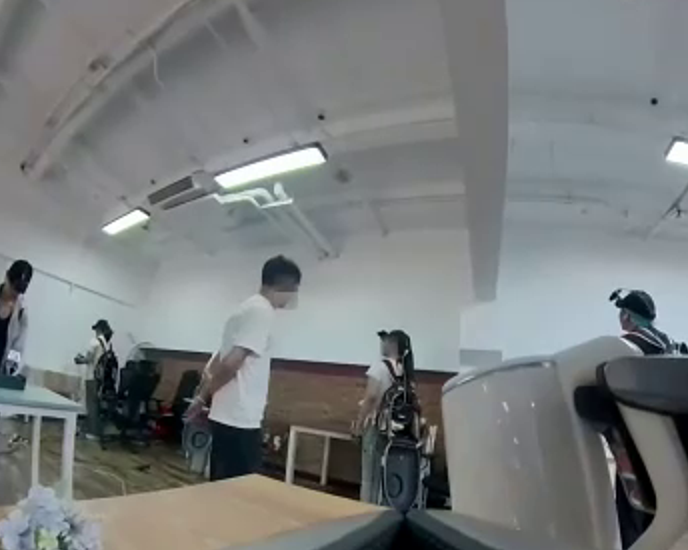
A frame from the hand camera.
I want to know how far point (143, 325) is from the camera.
around 578.7 cm
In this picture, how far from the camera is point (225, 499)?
around 58.8 cm
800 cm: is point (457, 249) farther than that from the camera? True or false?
false
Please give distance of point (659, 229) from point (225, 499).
around 438.1 cm
